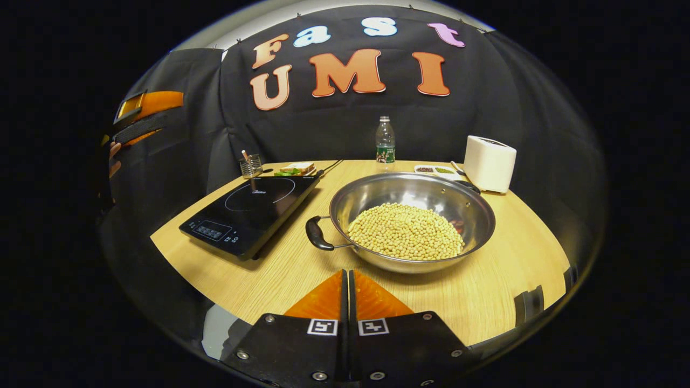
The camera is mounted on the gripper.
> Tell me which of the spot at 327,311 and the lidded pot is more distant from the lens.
not in the image
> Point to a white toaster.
490,164
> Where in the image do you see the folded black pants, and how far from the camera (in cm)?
folded black pants not found
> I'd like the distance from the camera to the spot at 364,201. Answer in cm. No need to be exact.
30 centimeters
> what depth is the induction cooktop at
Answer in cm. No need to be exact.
27 centimeters
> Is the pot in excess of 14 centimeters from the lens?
yes
